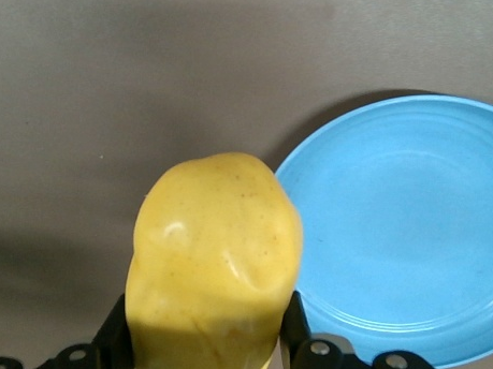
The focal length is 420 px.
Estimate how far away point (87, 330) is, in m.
0.347
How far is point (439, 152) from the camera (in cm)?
25.5
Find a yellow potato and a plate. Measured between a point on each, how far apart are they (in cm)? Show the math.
Yellow potato: pixel (214, 270), depth: about 12.0 cm
Plate: pixel (435, 202), depth: about 26.6 cm
Offset in the image plane: about 13.4 cm
Depth offset = 26.6 - 12.0 = 14.6 cm
Total distance = sqrt(offset in the image plane^2 + depth offset^2) = sqrt(13.4^2 + 14.6^2) = 19.8 cm
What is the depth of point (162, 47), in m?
0.263
